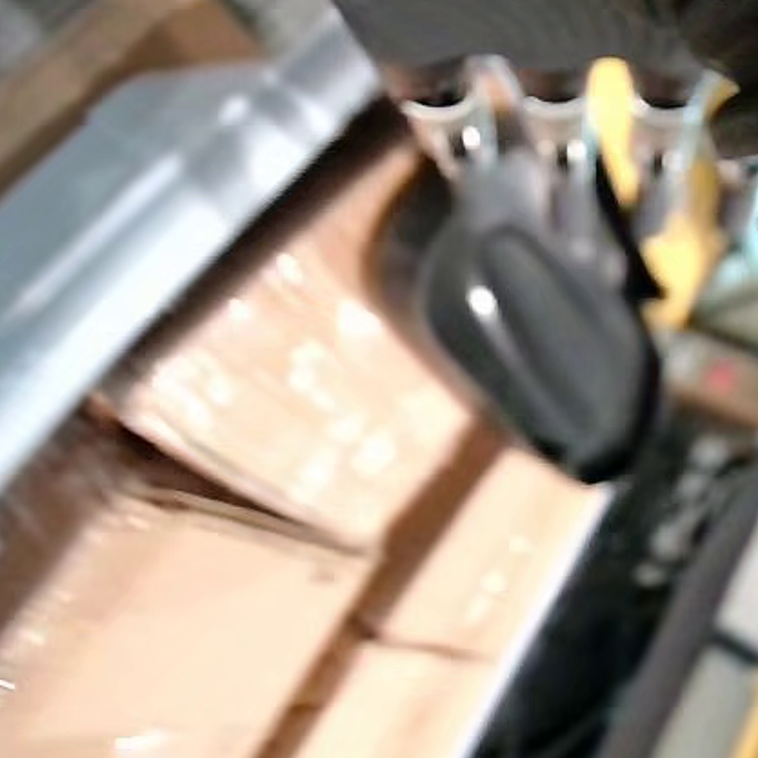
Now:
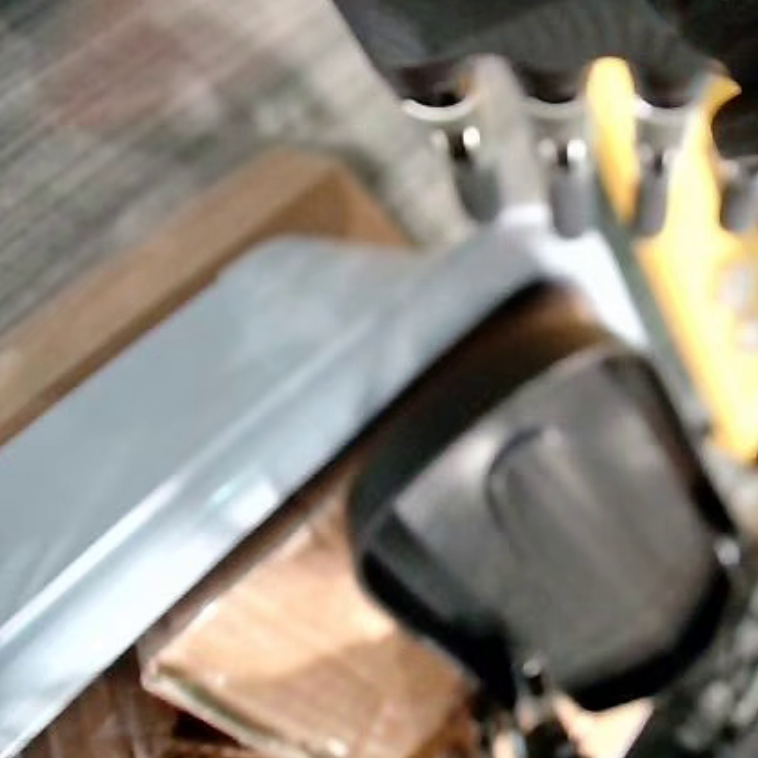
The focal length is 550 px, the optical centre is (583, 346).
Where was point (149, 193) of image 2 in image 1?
out of view
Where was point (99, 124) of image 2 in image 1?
out of view
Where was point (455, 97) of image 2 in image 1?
on the gripper
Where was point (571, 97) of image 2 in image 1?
on the gripper
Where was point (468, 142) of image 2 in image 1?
on the gripper
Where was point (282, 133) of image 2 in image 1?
out of view
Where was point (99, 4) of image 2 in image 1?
out of view
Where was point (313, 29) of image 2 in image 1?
out of view
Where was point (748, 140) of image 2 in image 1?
on the gripper
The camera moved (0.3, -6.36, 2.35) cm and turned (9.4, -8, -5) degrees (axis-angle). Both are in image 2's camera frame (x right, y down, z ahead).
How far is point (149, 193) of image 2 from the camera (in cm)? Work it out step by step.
Match in image 1: out of view, so can't triangulate
Estimated depth ~ 52.2 cm
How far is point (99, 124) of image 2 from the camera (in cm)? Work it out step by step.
Match in image 1: out of view, so can't triangulate
Estimated depth ~ 48.5 cm
